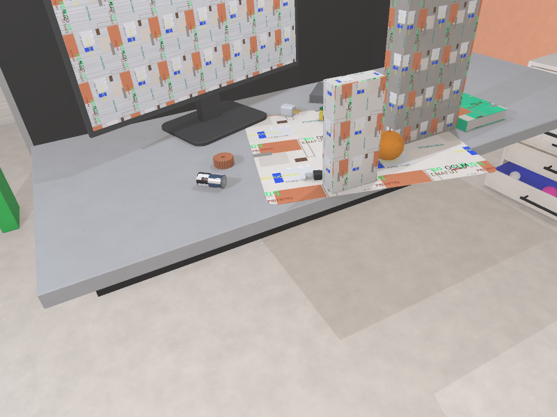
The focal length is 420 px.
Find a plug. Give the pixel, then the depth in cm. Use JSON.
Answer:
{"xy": [315, 175], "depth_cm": 77.4}

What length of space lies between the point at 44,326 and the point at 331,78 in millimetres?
1218

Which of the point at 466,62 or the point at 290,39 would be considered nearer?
the point at 466,62

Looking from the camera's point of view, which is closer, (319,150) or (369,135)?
(369,135)

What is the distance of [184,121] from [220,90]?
0.118 metres

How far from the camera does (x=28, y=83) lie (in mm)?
1028

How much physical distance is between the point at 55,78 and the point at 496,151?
6.527 feet

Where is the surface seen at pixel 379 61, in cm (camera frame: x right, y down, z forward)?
(36.0, -52.3, 148.5)

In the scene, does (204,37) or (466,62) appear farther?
(204,37)

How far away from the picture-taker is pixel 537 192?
5.408 ft

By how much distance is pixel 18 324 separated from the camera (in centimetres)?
135.0

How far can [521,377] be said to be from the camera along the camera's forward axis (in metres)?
1.112

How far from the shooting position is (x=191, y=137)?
0.940 metres

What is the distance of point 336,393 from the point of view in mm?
1099

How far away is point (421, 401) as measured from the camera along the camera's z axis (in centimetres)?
107.1

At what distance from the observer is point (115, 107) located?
2.721ft

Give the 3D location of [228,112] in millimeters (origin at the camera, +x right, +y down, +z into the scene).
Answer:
(-126, -243, 1055)

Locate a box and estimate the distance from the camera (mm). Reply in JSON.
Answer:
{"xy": [351, 129], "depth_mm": 684}

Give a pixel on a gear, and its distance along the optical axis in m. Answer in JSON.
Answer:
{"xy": [223, 160], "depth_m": 0.828}

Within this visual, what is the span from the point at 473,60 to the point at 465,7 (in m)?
0.640
